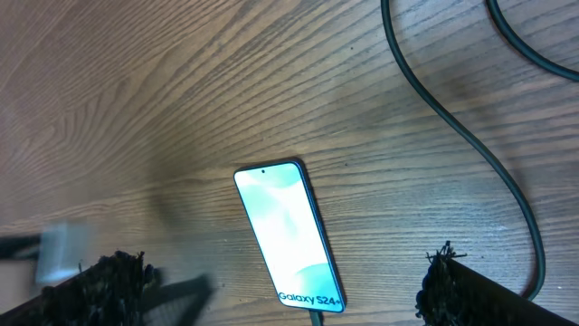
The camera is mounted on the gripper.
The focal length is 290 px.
Q1. Which way is the phone seen at (274,188) from the gripper, left or right?
A1. left

Q2. I'd like the distance from the camera to the phone seen at (274,188).
A2. 10.4 inches

